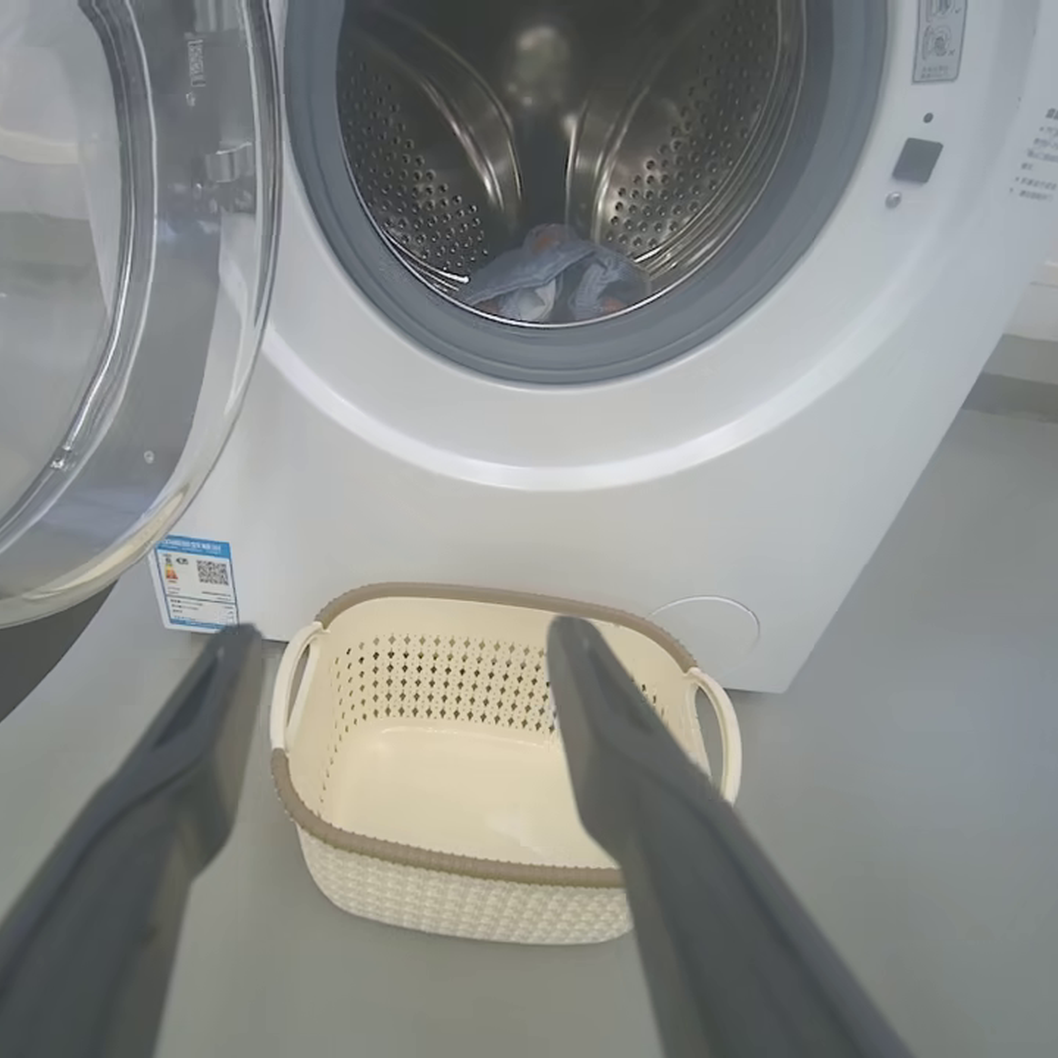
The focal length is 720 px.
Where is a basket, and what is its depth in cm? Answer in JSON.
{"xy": [484, 778], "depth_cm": 56.8}
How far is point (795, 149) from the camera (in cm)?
39.8
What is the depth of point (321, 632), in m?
0.49
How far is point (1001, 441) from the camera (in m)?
1.15
